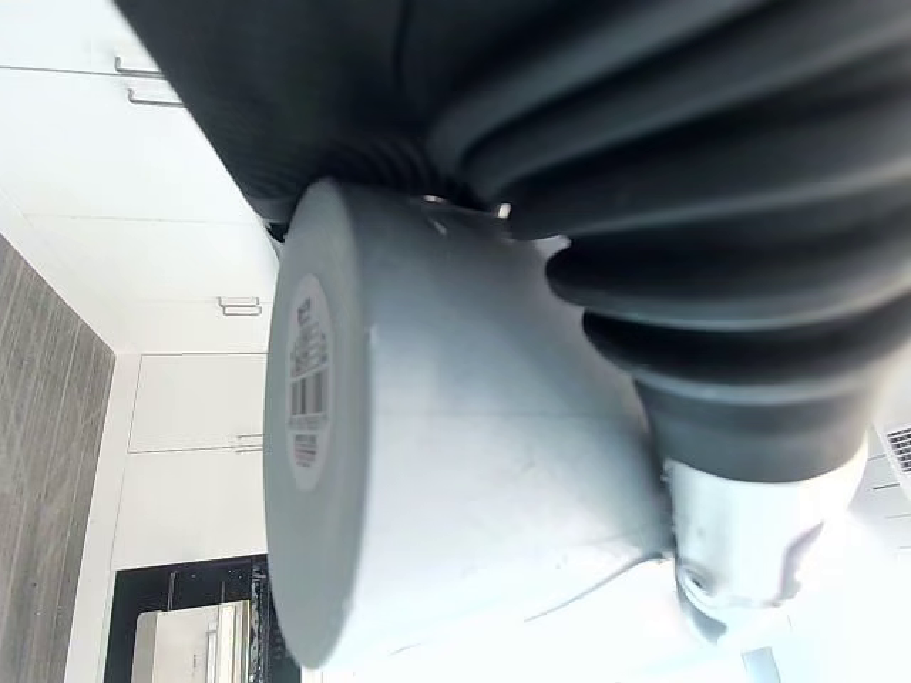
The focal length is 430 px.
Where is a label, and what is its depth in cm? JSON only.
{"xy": [308, 394], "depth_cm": 8.1}
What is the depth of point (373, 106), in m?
0.07
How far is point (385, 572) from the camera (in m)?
0.06
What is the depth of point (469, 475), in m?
0.06
